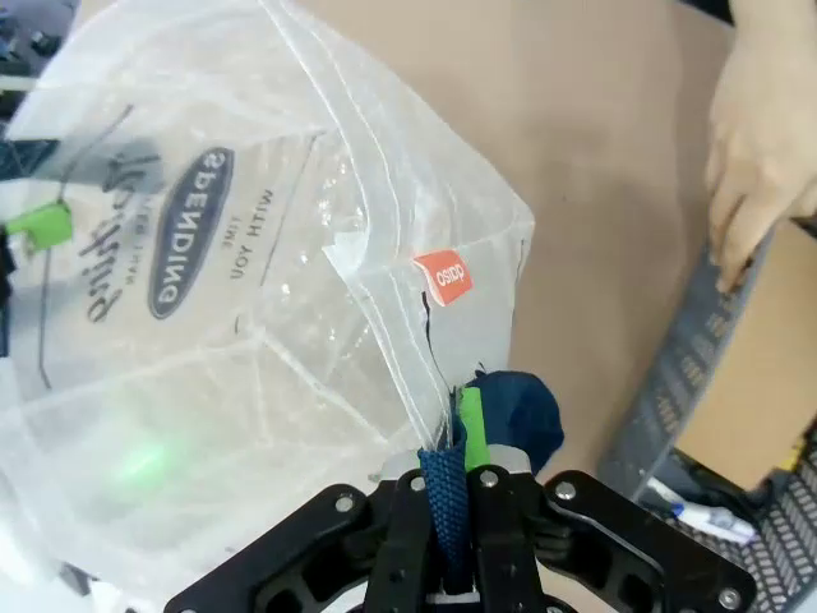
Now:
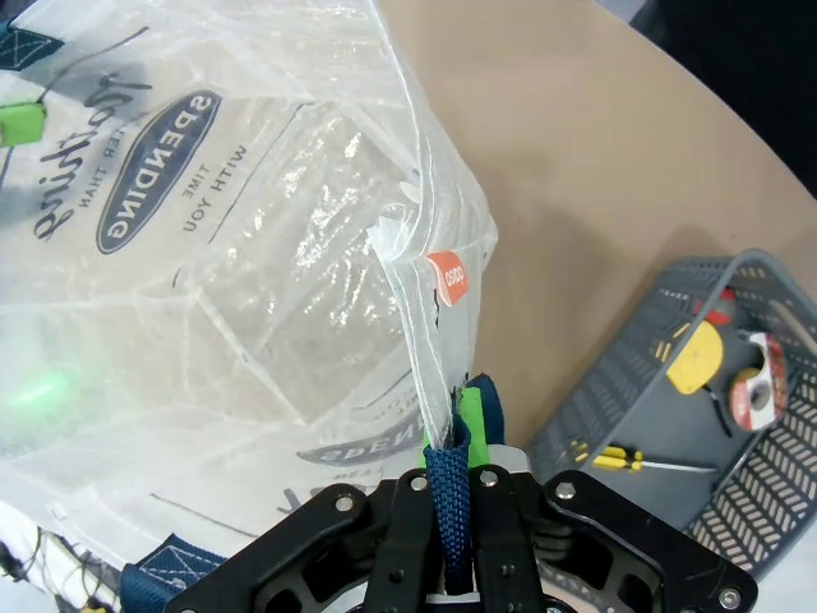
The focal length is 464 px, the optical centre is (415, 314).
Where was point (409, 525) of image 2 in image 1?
on the gripper
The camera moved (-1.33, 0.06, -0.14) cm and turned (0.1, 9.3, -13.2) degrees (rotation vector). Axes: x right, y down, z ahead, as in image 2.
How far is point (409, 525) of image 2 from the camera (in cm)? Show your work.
In image 1: it moves with the camera, so can't triangulate
Depth by eye ~ 9.2 cm
